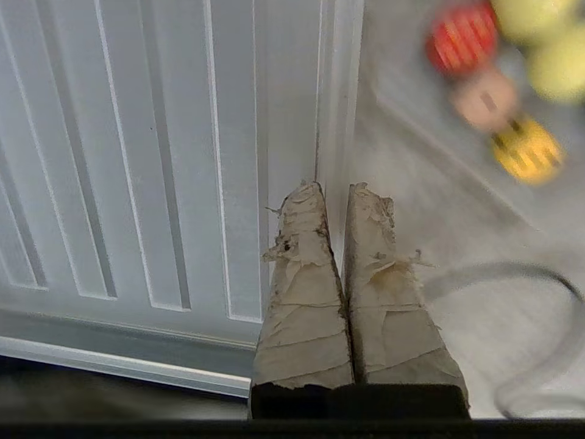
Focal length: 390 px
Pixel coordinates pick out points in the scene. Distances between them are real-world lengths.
> Measure the point at (468, 207) to the point at (502, 86), straight line.
15.6 cm
> Measure the point at (440, 92) to the point at (473, 386), straight line.
48.3 cm
> Measure the point at (557, 52) to the point at (381, 42), straight line.
14.6 cm
> Tell me the distance from the viewpoint to the point at (487, 271).
49.9 cm
> Which lies at a shorter distance from the camera: the point at (473, 386) or the point at (440, 92)?
the point at (440, 92)
> Need depth of the point at (557, 52) from the camera.
31.3 cm
> Depth reading at the point at (381, 42)?
36.9 cm
> Need to know if the point at (502, 86) is further from the camera than the point at (468, 207). Reply YES or NO.
NO
